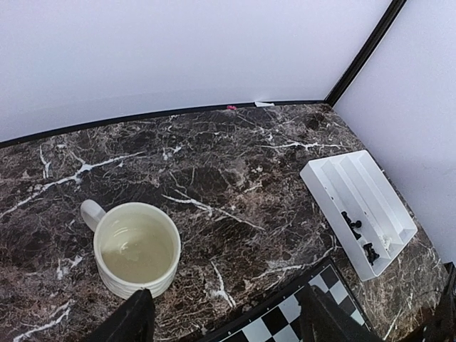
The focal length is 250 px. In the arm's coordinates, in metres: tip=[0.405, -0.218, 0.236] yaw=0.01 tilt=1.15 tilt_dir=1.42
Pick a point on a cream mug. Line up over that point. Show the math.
Cream mug: pixel (137, 240)
Spot straight below the gripper: (167, 327)
Offset right in the image ≈ -0.050 m
Offset up in the image ≈ 0.100 m
Image right, in the arm's axes = (cos(yaw), sin(yaw)) = (cos(0.01), sin(0.01)) = (1.000, 0.010)
Image up, in the arm's axes = (-sin(yaw), cos(yaw)) = (-0.010, 1.000)
Move = offset right × image right + offset up × image up = -0.050 × (1.000, 0.010) + 0.100 × (-0.010, 1.000) = (-0.051, 0.100) m
Goal = tip + move = (0.405, -0.218) + (-0.051, 0.100) = (0.354, -0.118) m
Distance to move = √((-0.051)² + 0.100²) = 0.112 m
Lined up to begin with (within 0.02 m)? 0.112 ≥ 0.02, so no
